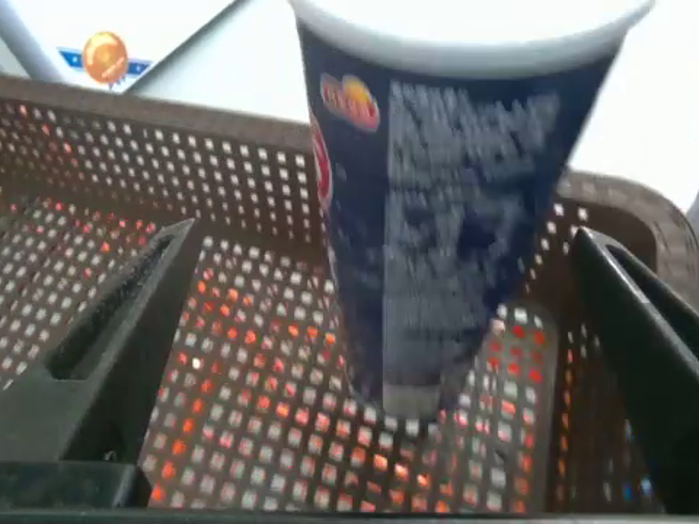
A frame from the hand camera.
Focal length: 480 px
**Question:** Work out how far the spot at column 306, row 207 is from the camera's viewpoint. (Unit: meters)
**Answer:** Roughly 0.27 meters from the viewpoint.

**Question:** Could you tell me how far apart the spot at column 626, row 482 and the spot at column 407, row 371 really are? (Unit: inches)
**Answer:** ~3 inches

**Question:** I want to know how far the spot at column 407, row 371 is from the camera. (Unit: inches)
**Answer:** Somewhere near 7 inches.

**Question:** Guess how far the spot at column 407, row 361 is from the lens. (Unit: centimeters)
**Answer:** Depth: 18 centimeters.

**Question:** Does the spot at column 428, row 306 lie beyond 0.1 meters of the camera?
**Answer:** Yes

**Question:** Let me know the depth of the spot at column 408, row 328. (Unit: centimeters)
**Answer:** About 16 centimeters.

